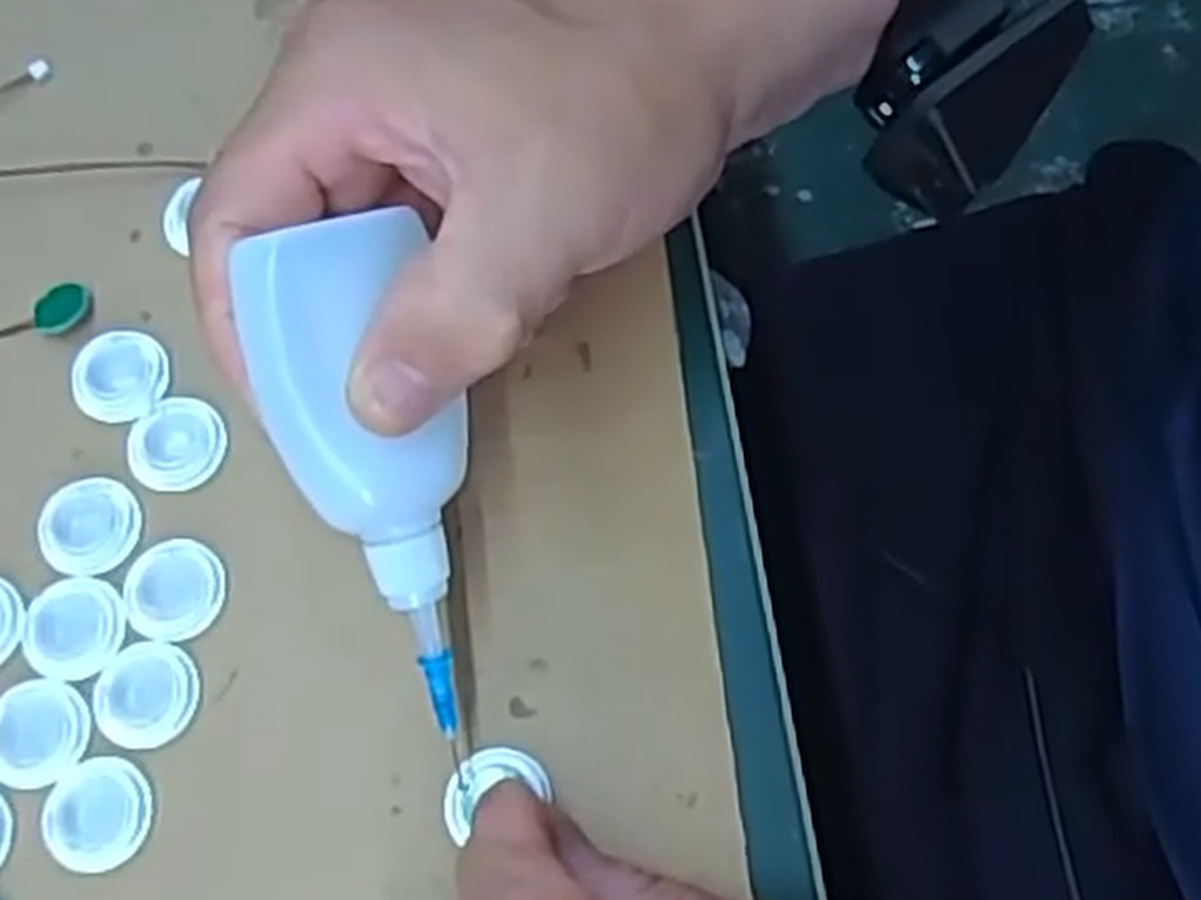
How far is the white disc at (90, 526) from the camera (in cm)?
29.7
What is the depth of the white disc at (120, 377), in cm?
31.0
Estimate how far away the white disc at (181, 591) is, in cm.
29.1
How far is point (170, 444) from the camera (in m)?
0.302
